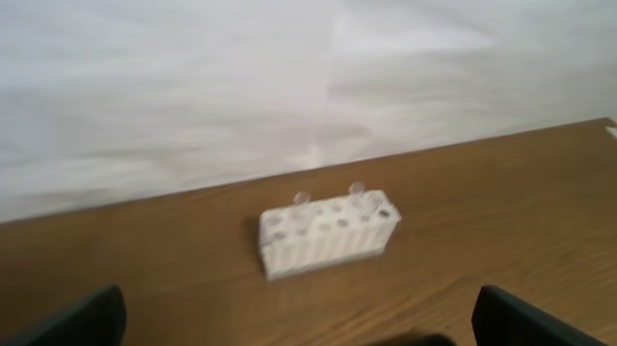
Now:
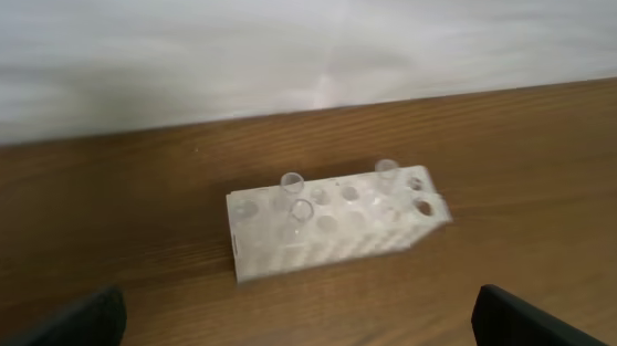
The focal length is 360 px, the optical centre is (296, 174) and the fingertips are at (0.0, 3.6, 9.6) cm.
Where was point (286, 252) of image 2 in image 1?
[301, 244]
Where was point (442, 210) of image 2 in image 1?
[396, 214]
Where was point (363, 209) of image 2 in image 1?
[346, 216]
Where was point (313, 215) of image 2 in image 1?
[316, 221]
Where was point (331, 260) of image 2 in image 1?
[330, 258]
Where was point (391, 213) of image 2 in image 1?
[365, 217]
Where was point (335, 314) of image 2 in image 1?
[337, 297]
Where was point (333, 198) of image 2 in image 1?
[327, 211]
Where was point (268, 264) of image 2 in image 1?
[289, 258]
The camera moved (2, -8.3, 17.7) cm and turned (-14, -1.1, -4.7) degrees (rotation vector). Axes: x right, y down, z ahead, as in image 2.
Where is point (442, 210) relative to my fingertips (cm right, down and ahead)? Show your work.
Match in image 1: (396, 214)
Lens distortion: small
Corrected for the turn = (396, 214) rotated by (14, 1.1, 4.7) degrees = (404, 134)
Parallax in y = 134 - 210 = -76 px
Pixels from centre = 134 - 174 = -40 px
Depth = (focal length * move down - pixels from centre * move ahead) / parallax = (360 * (-8.3) - (-40) * 17.7) / (-76) = (-2988 - (-708)) / (-76) = -2280 / (-76) = 30.0 cm
Right of the camera = (x - centre x) * depth / focal length = (442 - 296) * 30.0 / 360 = 12.2 cm
Down from the camera = (y - centre y) * depth / focal length = (210 - 174) * 30.0 / 360 = 3.0 cm
Offset = (right, down, depth) - fingertips = (12.2, 3.0, 30.0) - (0.0, 3.6, 9.6) = (12.2, -0.6, 20.4) cm
Would closing now pinch that exact spot? no
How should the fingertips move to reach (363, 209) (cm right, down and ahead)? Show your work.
Match in image 1: (346, 216)
Lens distortion: small
Corrected for the turn = (346, 216) rotated by (14, 1.1, 4.7) degrees = (353, 132)
Parallax in y = 132 - 209 = -77 px
Pixels from centre = 132 - 174 = -42 px
Depth = (focal length * move down - pixels from centre * move ahead) / parallax = (360 * (-8.3) - (-42) * 17.7) / (-77) = (-2988 - (-743.4)) / (-77) = -2244.6 / (-77) = 29.2 cm
Right of the camera = (x - centre x) * depth / focal length = (363 - 296) * 29.2 / 360 = 5.4 cm
Down from the camera = (y - centre y) * depth / focal length = (209 - 174) * 29.2 / 360 = 2.8 cm
Offset = (right, down, depth) - fingertips = (5.4, 2.8, 29.2) - (0.0, 3.6, 9.6) = (5.4, -0.8, 19.6) cm
Would closing now pinch that exact spot? no
